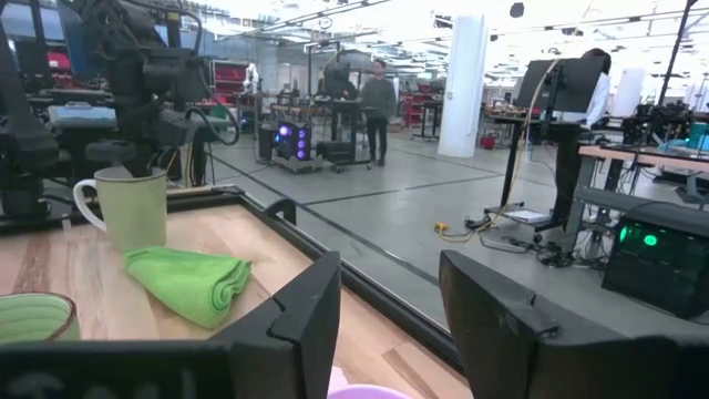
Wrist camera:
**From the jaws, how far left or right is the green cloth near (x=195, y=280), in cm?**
19.9 centimeters to the left

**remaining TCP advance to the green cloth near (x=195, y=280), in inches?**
10.4 inches

